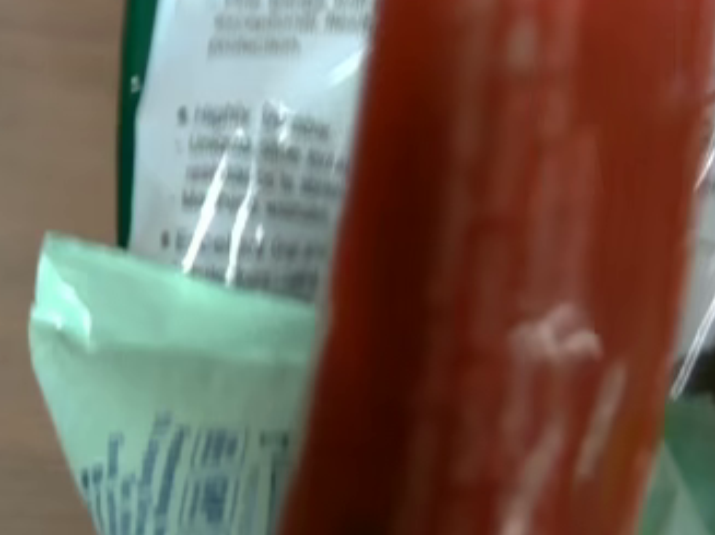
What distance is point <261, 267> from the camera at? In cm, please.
Roughly 10.9 centimeters
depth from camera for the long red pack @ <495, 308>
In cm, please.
Roughly 9.3 centimeters
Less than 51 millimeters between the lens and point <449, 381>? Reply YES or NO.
NO
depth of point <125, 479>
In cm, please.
Roughly 9.1 centimeters
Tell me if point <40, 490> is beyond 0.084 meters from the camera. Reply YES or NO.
YES
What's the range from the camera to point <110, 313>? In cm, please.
Roughly 9.6 centimeters
